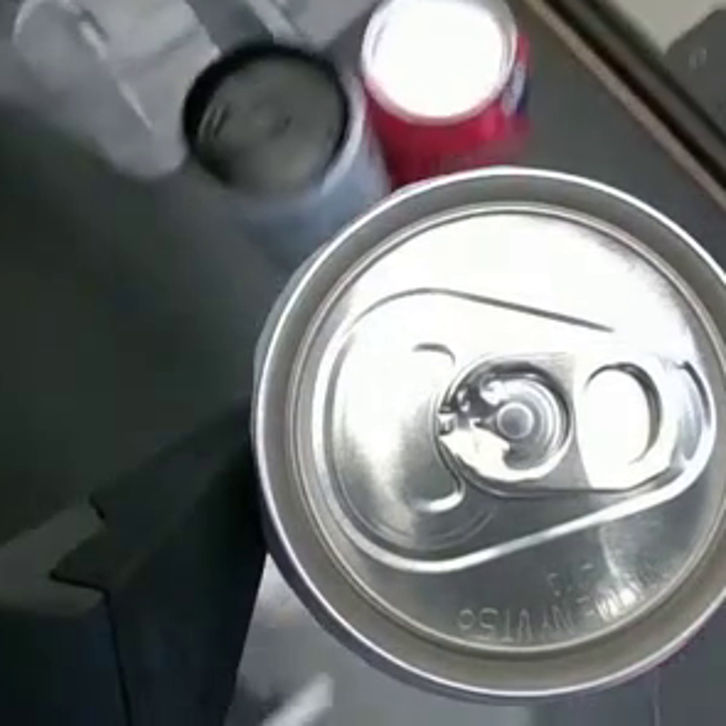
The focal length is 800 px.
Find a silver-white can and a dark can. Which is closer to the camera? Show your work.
Silver-white can: pixel (515, 426), depth ≈ 8.4 cm
Dark can: pixel (274, 107), depth ≈ 24.7 cm
Depths: 8.4 < 24.7
Closer to the camera: silver-white can
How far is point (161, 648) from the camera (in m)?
0.07
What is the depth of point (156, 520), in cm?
6.9
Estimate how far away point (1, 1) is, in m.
0.46
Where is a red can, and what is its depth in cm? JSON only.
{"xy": [444, 57], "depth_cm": 28.1}
